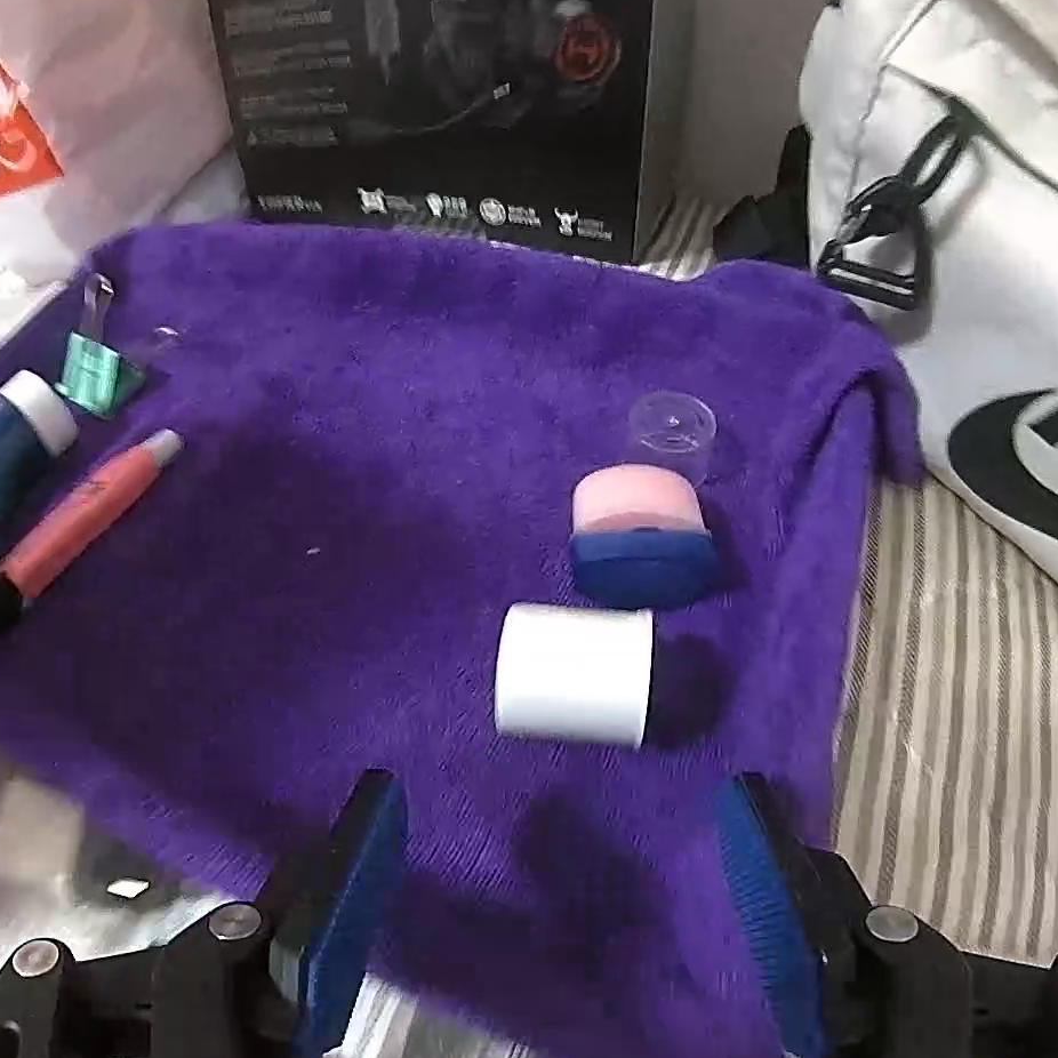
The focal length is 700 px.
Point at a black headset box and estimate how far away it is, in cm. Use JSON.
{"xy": [456, 23], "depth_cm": 20.3}
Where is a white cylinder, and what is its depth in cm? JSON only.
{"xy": [570, 667], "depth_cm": 14.4}
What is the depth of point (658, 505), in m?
0.18
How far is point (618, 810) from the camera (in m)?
0.15
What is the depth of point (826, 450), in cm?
18.0
